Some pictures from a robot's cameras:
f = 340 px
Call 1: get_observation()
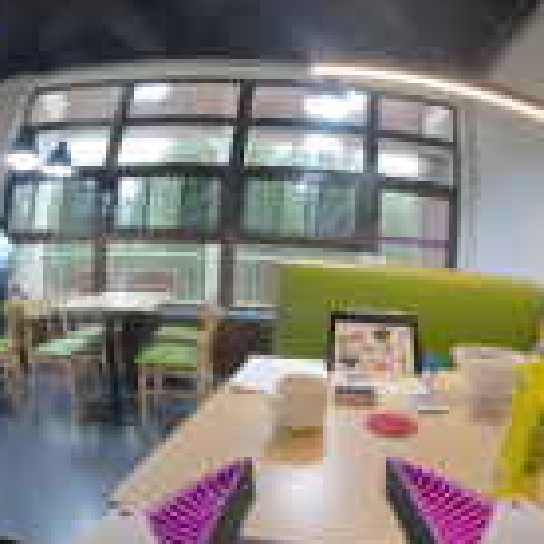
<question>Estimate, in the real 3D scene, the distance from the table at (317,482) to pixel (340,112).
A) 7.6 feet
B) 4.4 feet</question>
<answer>A</answer>
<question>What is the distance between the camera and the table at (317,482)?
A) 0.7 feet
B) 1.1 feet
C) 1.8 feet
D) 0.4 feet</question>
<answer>B</answer>
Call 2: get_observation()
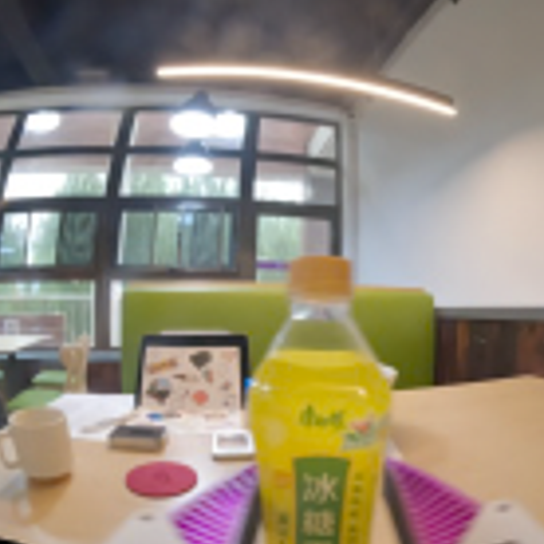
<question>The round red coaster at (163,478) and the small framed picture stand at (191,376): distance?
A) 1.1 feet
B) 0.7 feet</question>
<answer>A</answer>
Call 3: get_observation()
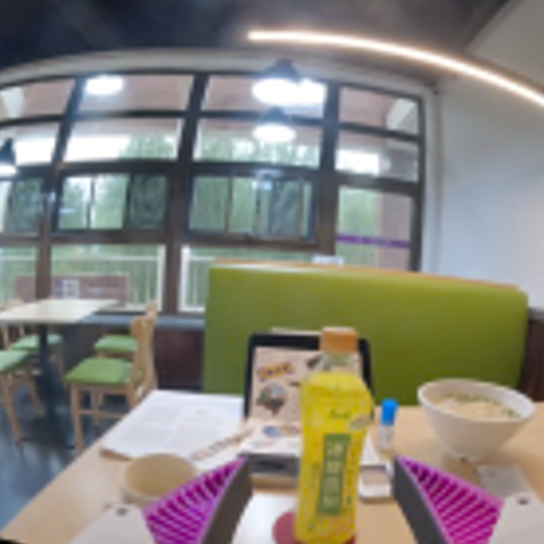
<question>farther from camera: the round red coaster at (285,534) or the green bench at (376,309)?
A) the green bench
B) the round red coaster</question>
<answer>A</answer>
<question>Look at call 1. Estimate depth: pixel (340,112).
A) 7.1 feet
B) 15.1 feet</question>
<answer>A</answer>
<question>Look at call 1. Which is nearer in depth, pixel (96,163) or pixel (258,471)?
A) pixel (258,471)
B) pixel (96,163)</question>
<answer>A</answer>
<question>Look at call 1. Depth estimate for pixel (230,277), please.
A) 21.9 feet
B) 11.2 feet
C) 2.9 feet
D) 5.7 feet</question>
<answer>B</answer>
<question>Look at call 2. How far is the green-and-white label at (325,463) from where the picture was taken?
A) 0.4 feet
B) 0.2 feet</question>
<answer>A</answer>
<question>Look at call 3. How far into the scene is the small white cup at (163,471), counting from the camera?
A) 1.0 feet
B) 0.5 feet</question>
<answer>A</answer>
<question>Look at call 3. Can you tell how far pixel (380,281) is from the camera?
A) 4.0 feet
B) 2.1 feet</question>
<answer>A</answer>
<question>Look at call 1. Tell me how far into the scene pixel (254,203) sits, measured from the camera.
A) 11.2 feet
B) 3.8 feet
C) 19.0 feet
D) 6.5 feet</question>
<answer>A</answer>
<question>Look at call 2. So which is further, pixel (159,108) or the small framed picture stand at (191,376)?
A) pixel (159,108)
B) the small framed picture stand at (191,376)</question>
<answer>A</answer>
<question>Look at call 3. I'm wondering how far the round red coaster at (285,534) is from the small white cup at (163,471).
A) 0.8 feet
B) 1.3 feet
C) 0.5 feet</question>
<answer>C</answer>
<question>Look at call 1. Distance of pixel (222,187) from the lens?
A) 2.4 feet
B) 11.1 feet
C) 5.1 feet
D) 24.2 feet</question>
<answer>B</answer>
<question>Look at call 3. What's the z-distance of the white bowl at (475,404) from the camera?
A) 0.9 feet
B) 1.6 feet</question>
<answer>B</answer>
